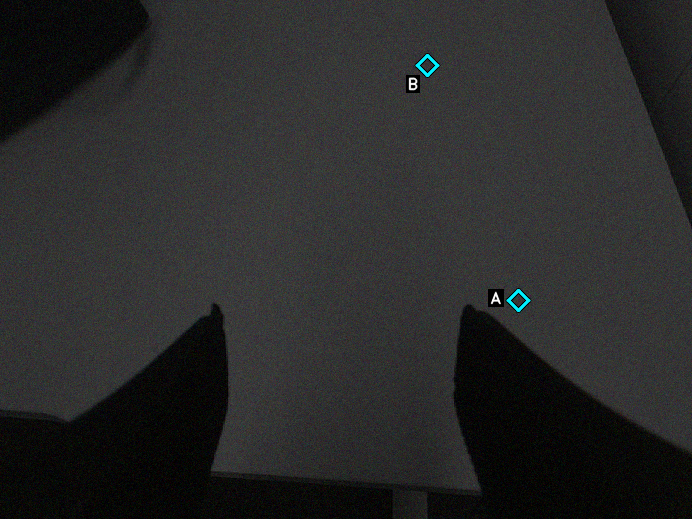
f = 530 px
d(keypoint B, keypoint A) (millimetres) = 261
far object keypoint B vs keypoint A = keypoint B
